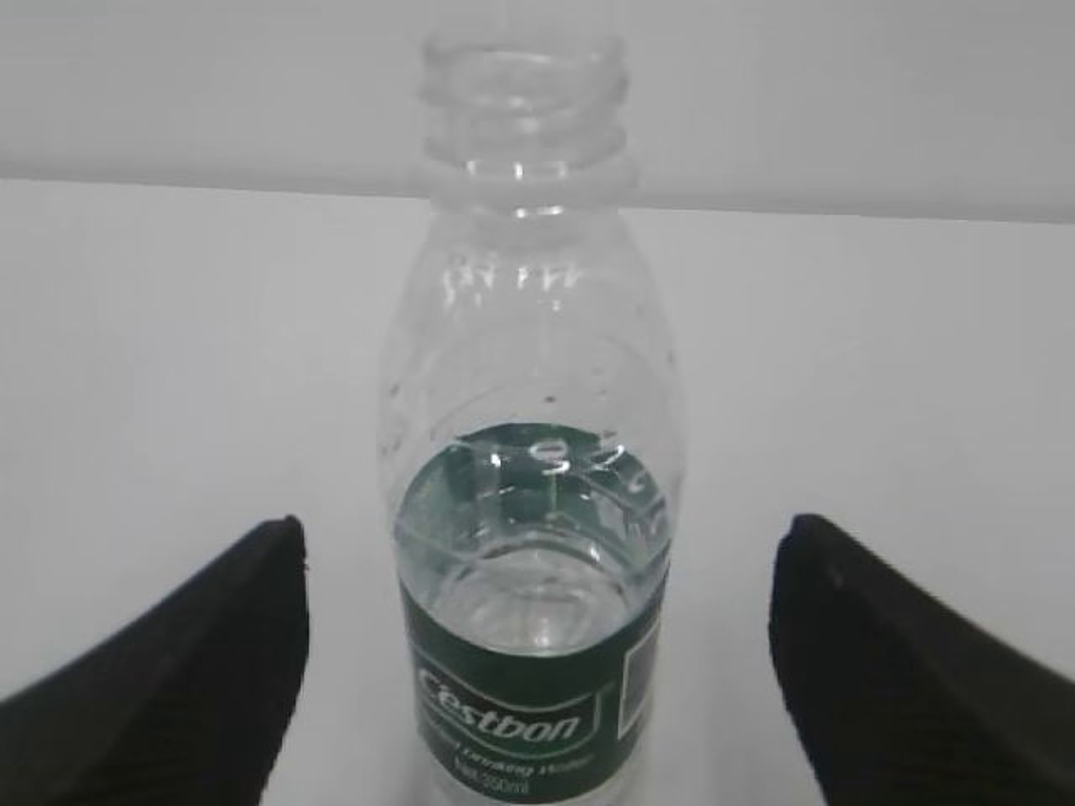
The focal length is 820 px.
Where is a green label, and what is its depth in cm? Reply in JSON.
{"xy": [524, 729], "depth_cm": 15.9}
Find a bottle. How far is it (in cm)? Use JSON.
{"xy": [543, 343], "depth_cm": 36.4}
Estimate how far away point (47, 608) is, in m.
0.254
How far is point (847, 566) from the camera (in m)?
0.097
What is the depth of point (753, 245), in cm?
43.2
